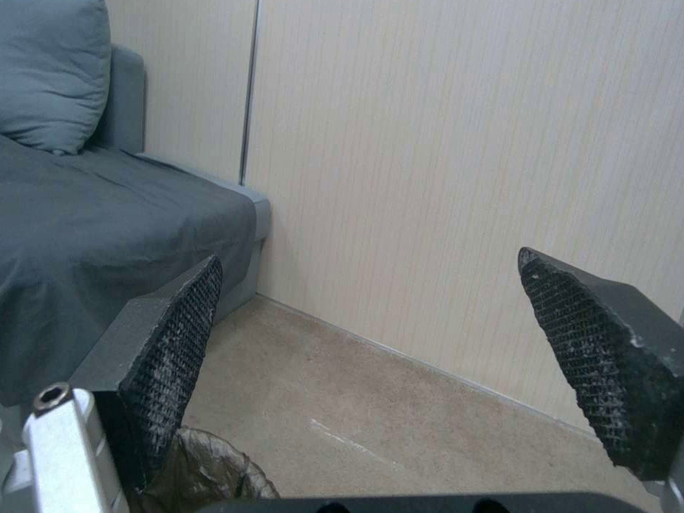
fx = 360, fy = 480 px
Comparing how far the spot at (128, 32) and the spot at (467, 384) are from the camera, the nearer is the spot at (467, 384).
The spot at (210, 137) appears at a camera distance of 123.5 cm.
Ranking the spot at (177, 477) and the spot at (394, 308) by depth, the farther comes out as the spot at (394, 308).
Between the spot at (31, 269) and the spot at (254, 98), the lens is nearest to the spot at (31, 269).
